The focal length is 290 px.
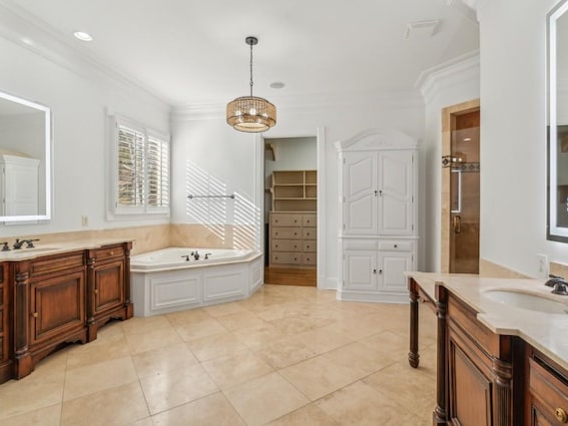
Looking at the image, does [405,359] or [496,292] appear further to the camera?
[405,359]

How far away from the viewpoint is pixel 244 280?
13.3 ft

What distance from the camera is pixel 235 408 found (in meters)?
1.81

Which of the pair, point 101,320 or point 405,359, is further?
point 101,320

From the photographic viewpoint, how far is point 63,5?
8.08 ft

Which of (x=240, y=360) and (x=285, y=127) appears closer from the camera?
(x=240, y=360)

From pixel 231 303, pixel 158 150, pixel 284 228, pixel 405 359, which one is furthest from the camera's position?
pixel 284 228

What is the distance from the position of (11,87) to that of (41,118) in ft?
1.07

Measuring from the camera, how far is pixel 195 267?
3.65 m

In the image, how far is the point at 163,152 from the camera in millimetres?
4691

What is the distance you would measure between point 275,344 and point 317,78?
3224mm

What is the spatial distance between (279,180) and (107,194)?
359 cm

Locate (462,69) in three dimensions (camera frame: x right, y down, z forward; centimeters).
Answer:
(204, -164, 328)

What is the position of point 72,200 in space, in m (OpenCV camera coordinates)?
(-2.24, -0.14, 3.14)

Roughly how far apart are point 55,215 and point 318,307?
3.04 metres

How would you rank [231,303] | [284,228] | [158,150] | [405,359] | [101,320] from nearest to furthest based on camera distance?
[405,359] < [101,320] < [231,303] < [158,150] < [284,228]

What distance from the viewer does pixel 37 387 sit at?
6.69ft

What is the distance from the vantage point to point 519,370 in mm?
895

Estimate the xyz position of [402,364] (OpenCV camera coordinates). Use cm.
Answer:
(95, 121, 230)

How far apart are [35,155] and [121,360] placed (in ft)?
6.76

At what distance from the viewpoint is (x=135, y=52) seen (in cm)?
319

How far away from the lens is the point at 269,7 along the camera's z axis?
2.43 meters

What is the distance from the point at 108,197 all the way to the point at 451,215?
166 inches
